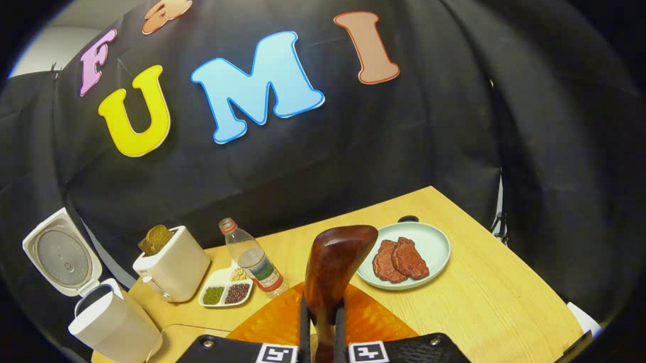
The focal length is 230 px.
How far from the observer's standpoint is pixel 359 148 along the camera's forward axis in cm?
71.5

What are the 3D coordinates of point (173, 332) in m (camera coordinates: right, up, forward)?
(-0.370, -0.427, 0.341)

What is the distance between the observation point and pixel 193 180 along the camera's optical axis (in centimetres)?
68.5

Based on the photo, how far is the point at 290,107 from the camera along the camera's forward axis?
25.43 inches

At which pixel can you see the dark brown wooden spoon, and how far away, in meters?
(333, 267), 0.087 meters

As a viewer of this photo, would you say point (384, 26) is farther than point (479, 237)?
Yes

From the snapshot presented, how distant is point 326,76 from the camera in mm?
625

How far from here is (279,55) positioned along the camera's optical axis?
1.923ft

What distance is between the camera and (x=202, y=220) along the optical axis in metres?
0.73

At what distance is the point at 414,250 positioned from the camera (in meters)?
0.42

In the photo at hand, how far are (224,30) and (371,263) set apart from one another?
891mm

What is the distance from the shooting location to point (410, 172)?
76.1cm

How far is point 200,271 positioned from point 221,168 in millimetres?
379

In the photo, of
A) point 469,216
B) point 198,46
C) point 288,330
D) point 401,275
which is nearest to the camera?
point 288,330

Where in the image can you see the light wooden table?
(501, 324)

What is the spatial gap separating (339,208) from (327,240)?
2.291ft

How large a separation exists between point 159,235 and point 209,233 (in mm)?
246

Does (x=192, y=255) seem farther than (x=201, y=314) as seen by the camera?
Yes

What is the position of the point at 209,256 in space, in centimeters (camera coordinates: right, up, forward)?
(-39.7, -29.8, 68.5)
